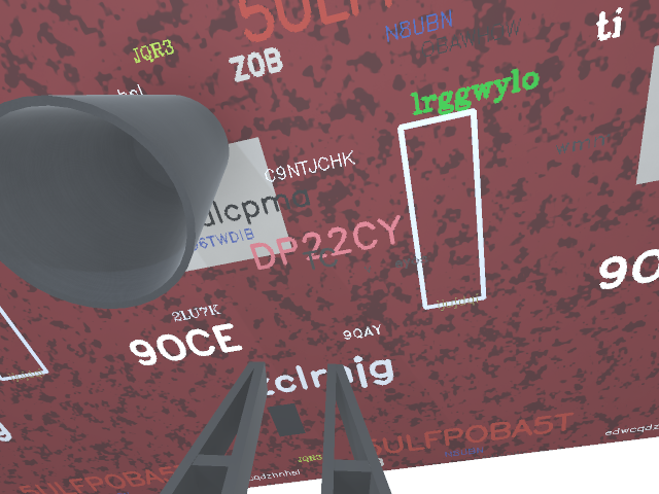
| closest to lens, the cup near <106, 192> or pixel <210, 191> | Pixel <210, 191> |
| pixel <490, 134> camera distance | 8.8 inches |
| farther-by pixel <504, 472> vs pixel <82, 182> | 13.3 inches |
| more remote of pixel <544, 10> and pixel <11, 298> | Pixel <11, 298> |
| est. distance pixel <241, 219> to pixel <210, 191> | 3.1 inches |
